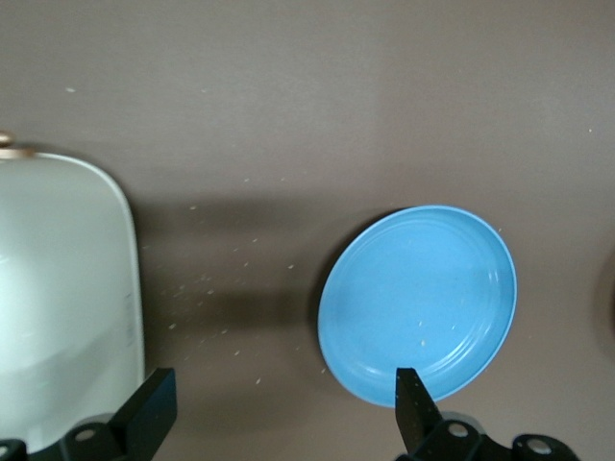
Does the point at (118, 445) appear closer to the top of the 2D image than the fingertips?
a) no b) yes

a

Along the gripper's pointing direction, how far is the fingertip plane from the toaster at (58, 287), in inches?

0.3 in

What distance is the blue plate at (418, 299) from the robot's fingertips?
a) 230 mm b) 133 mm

a

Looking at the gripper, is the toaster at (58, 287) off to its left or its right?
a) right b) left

b

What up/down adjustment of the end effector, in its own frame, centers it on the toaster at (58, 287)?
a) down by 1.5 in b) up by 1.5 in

b

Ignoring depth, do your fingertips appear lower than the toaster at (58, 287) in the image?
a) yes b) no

a

